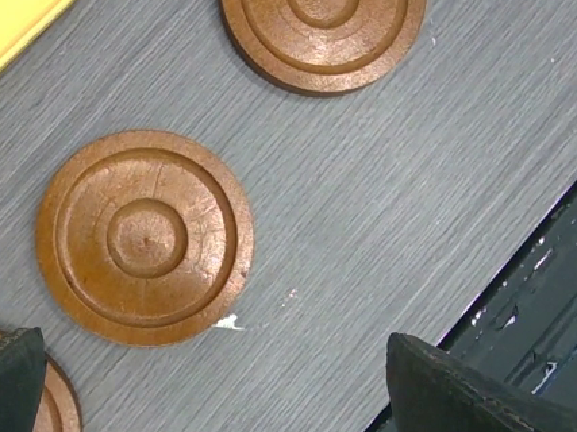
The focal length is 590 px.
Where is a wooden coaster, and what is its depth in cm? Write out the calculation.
Location: (324, 2)
Edges: (226, 19), (422, 19)
Span in pixels = 422 - 226 = 196 px
True span ≈ 10.4 cm
Distance from the camera = focal length * true span / span in pixels = 590 * 10.4 / 196 = 31.3 cm
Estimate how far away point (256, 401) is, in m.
0.318
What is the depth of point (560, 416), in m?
0.089
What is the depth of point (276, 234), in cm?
31.4
